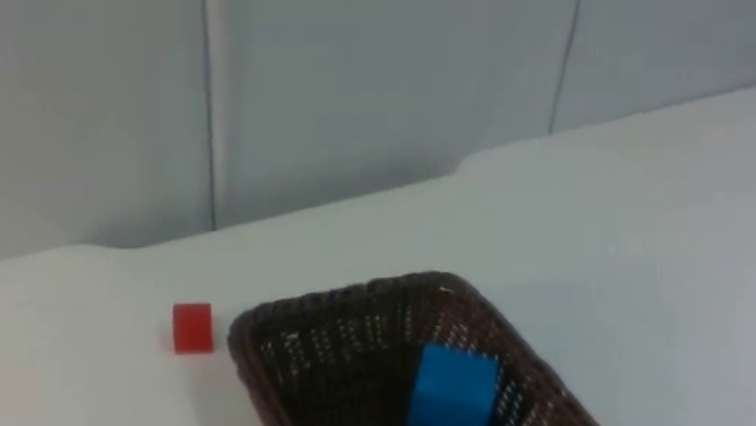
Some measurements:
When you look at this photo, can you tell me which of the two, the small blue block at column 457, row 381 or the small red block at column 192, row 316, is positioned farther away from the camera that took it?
the small red block
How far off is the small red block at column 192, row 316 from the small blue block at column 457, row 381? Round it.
21 centimeters
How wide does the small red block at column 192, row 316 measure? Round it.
3 centimeters
